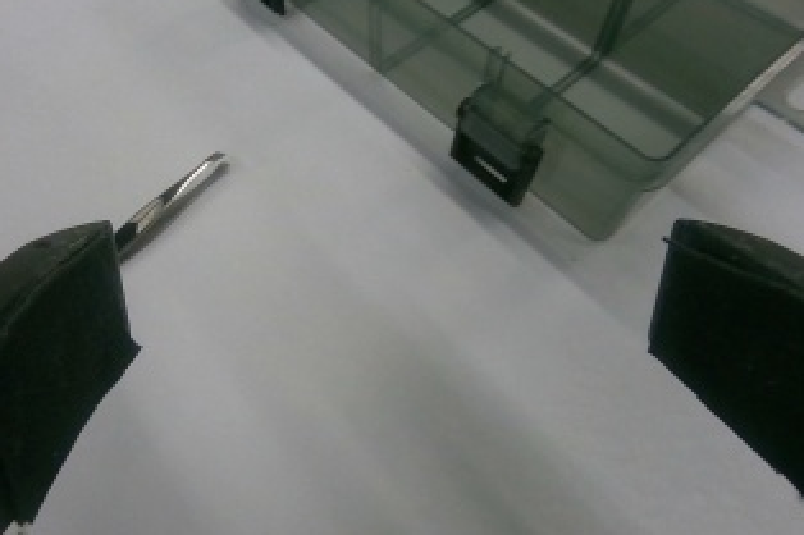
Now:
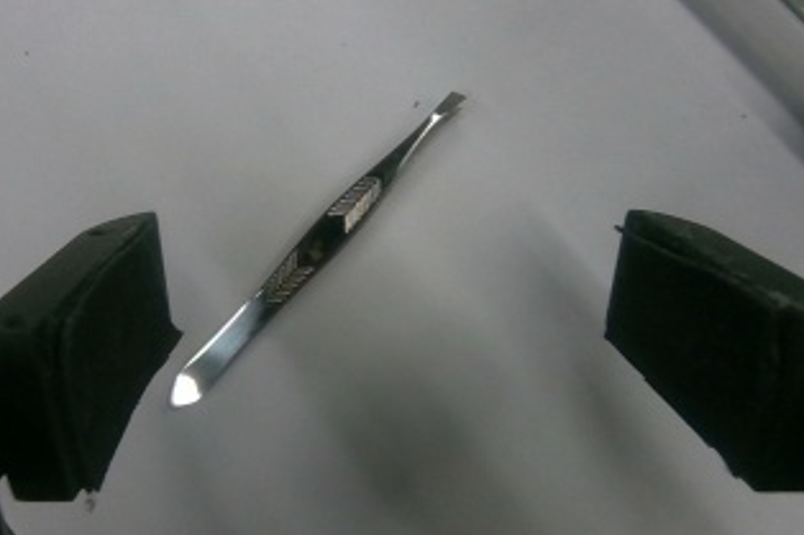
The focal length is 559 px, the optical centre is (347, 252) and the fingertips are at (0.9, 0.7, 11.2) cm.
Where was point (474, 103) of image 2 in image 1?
[237, 162]
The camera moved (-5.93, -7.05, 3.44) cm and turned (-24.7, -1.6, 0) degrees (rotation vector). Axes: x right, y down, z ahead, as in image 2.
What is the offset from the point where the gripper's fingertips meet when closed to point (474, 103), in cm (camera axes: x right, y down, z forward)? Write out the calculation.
In image 1: (237, 162)
Lens distortion: small
Corrected for the turn = (237, 162) rotated by (24.7, 1.6, 0) degrees = (234, -121)
Disparity in x = 234 - 474 = -240 px
Pixels from centre = 234 - 347 = -113 px
Depth = (focal length * move right - pixels from centre * move ahead) / disparity = (559 * (-5.93) - (-113) * 3.44) / (-240) = (-3314.87 - (-388.72)) / (-240) = -2926.15 / (-240) = 12.2 cm
Right of the camera = (x - centre x) * depth / focal length = (474 - 347) * 12.2 / 559 = 2.8 cm
Down from the camera = (y - centre y) * depth / focal length = (103 - 252) * 12.2 / 559 = -3.3 cm
Offset = (right, down, depth) - fingertips = (2.8, -3.3, 12.2) - (0.9, 0.7, 11.2) = (1.9, -4.0, 1.0) cm
Between the fingers? no
